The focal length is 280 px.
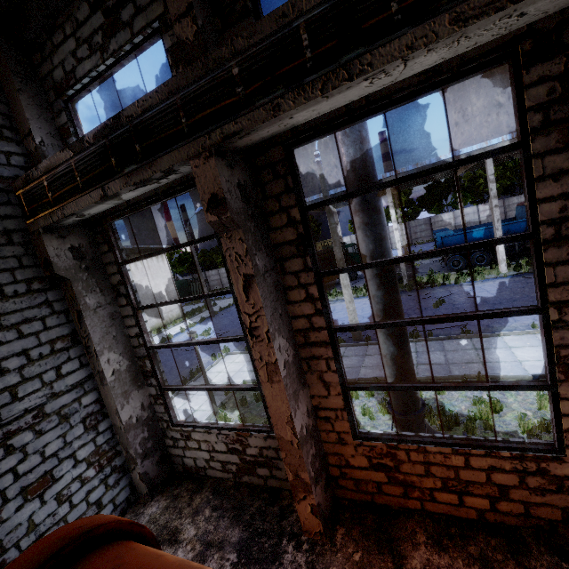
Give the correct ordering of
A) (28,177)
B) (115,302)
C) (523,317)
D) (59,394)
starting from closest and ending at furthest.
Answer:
(28,177)
(59,394)
(115,302)
(523,317)

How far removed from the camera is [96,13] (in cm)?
507

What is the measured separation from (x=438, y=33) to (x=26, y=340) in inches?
302

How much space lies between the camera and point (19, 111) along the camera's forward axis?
570 centimetres

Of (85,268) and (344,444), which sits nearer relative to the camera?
(344,444)

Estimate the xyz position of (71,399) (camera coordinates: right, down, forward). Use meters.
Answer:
(-4.42, 2.39, 5.90)

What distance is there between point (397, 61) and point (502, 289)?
677 inches

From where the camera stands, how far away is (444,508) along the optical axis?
4.70 meters

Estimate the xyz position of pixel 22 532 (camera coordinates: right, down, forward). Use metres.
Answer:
(-4.54, 4.31, 4.93)

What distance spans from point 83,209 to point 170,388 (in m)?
4.23

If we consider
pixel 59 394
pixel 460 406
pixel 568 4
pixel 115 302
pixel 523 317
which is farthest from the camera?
pixel 523 317

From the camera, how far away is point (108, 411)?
21.2 feet

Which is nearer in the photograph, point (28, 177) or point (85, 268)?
point (28, 177)

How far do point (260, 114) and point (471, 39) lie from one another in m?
2.18

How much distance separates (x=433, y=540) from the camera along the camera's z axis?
4426mm

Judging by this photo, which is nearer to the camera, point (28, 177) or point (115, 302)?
point (28, 177)

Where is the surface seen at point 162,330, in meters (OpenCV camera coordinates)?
(-12.11, 4.53, 28.17)

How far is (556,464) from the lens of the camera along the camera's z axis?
154 inches

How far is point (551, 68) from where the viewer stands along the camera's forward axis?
304 centimetres

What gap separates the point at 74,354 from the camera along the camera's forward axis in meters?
6.08

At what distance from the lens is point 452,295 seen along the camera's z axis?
55.0 feet

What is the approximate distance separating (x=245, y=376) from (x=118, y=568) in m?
9.98

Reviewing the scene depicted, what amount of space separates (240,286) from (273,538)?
461 cm
